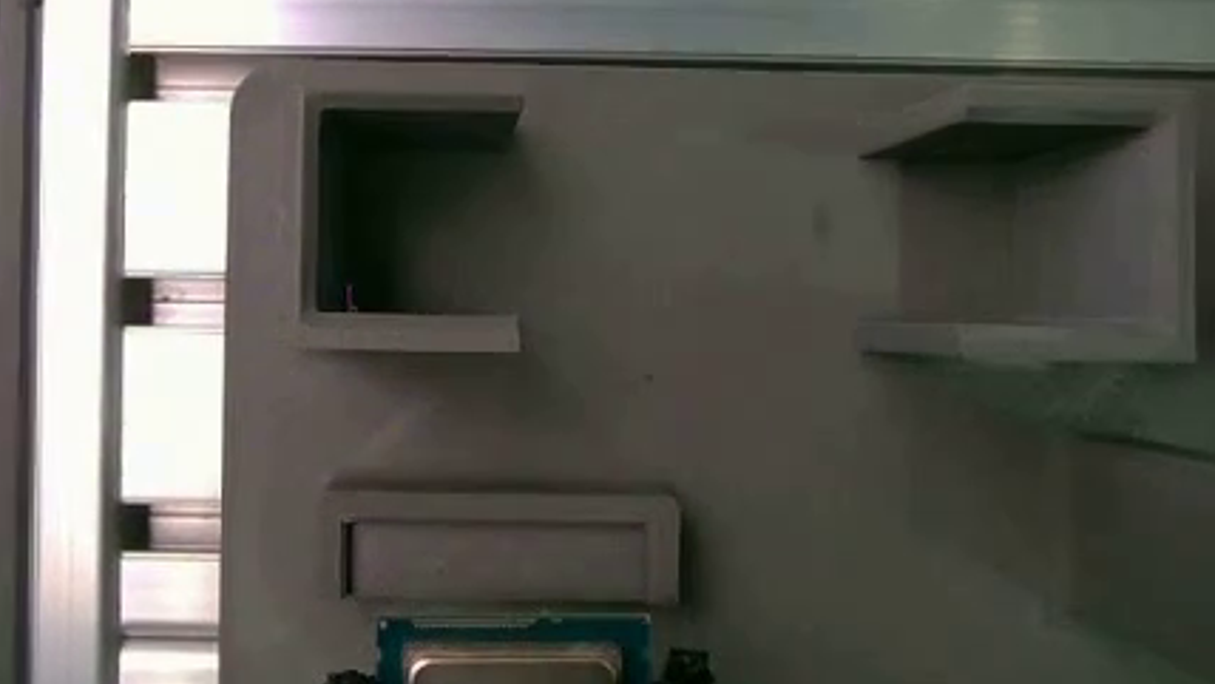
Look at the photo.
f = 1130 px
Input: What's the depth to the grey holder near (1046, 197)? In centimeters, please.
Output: 18.1 centimeters
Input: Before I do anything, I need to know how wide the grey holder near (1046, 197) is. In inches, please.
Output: 1.8 inches
